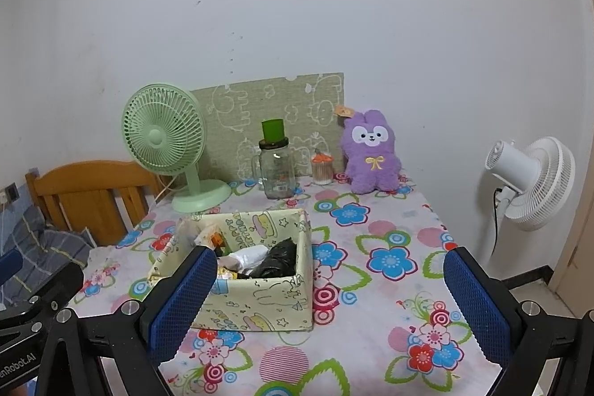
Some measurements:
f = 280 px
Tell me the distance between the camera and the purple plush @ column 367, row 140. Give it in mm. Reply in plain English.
Roughly 657 mm from the viewpoint.
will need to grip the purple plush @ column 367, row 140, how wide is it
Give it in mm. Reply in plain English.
About 117 mm, judging by the image.
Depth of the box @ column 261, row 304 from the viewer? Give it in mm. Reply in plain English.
It's about 274 mm away.
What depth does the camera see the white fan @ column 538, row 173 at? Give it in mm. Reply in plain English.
The depth is 599 mm.
